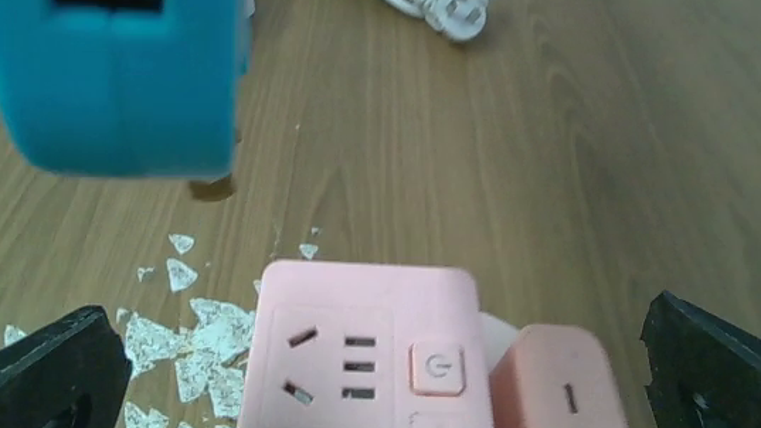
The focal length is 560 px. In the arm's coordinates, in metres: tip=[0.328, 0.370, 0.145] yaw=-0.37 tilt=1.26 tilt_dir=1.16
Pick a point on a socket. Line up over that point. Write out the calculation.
Socket: at (363, 370)
Spot straight below the gripper: (363, 424)
Error right in the picture: about -0.001 m
Error up in the picture: about 0.013 m
Picture right, in the arm's axes = (cos(yaw), sin(yaw)) = (cos(-0.37), sin(-0.37)) = (0.932, -0.362)
Picture up, in the arm's axes = (-sin(yaw), cos(yaw)) = (0.362, 0.932)
Move = error right * picture right + error up * picture up = -0.001 * (0.932, -0.362) + 0.013 * (0.362, 0.932) = (0.004, 0.012) m
Target = tip + move = (0.328, 0.370) + (0.004, 0.012) = (0.332, 0.382) m
Distance to move = sqrt(0.004^2 + 0.012^2) = 0.013 m
Already lined up (within 0.02 m)? 0.013 < 0.02, so yes
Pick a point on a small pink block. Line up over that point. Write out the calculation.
Small pink block: at (564, 406)
Spot straight below the gripper: (363, 424)
Error right in the picture: about 0.055 m
Error up in the picture: about 0.011 m
Picture right, in the arm's axes = (cos(yaw), sin(yaw)) = (cos(-0.37), sin(-0.37)) = (0.932, -0.362)
Picture up, in the arm's axes = (-sin(yaw), cos(yaw)) = (0.362, 0.932)
Move = error right * picture right + error up * picture up = 0.055 * (0.932, -0.362) + 0.011 * (0.362, 0.932) = (0.055, -0.010) m
Target = tip + move = (0.328, 0.370) + (0.055, -0.010) = (0.383, 0.360) m
Distance to move = sqrt(0.055^2 + (-0.010)^2) = 0.056 m
Already lined up (within 0.02 m)? 0.056 >= 0.02, so no
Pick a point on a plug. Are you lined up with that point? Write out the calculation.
Plug: at (458, 14)
Spot straight below the gripper: (363, 424)
Error right in the picture: about 0.060 m
Error up in the picture: about 0.273 m
Picture right, in the arm's axes = (cos(yaw), sin(yaw)) = (cos(-0.37), sin(-0.37)) = (0.932, -0.362)
Picture up, in the arm's axes = (-sin(yaw), cos(yaw)) = (0.362, 0.932)
Move = error right * picture right + error up * picture up = 0.060 * (0.932, -0.362) + 0.273 * (0.362, 0.932) = (0.155, 0.233) m
Target = tip + move = (0.328, 0.370) + (0.155, 0.233) = (0.483, 0.603) m
Distance to move = sqrt(0.155^2 + 0.233^2) = 0.280 m
Lined up (within 0.02 m)? 0.280 >= 0.02, so no
